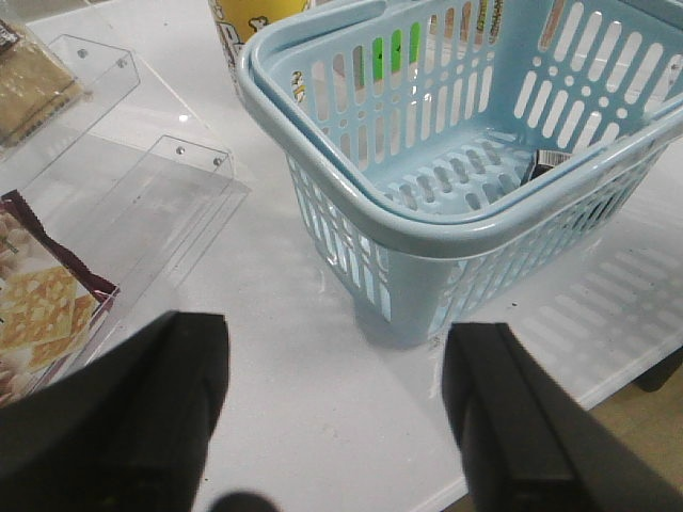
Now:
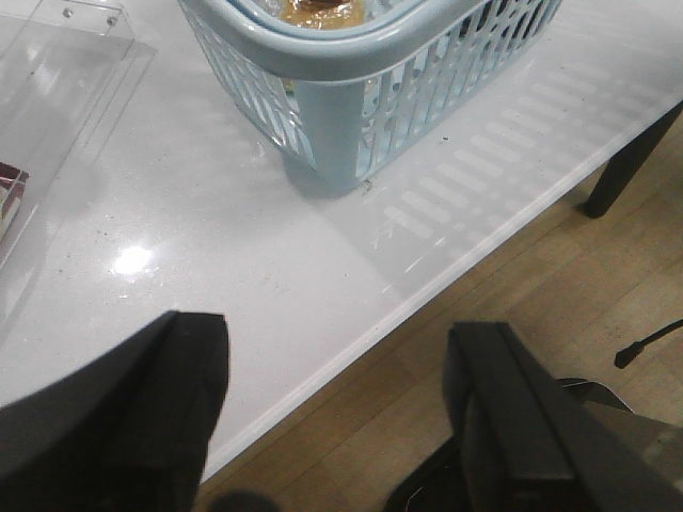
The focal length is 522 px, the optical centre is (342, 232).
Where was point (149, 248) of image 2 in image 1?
hidden
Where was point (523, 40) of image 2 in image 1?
[595, 222]
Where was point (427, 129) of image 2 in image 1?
[497, 294]
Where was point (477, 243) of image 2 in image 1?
hidden
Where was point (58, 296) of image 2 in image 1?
hidden
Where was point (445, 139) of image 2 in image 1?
[514, 305]
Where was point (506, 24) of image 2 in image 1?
[583, 210]
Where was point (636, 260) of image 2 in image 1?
out of view
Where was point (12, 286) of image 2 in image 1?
hidden
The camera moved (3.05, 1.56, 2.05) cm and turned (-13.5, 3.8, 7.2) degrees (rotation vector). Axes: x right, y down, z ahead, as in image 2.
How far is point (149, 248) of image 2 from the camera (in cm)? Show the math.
Match in image 1: hidden, so can't triangulate
Estimated depth ≈ 39.6 cm
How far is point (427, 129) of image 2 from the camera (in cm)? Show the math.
Match in image 1: (497, 294)
Lens distortion: small
Without the rotation = (497, 294) rotated by (13.5, -3.8, -7.2) degrees = (459, 153)
Shift in x = 459 - 427 = 32 px
Pixels from centre = 459 - 342 = 117 px
Depth = (focal length · move right - pixels from centre · move ahead) / shift = (522 · 3.05 - 117 · 2.05) / 32 = (1592.1 - 239.85) / 32 = 1352.25 / 32 = 42.3 cm
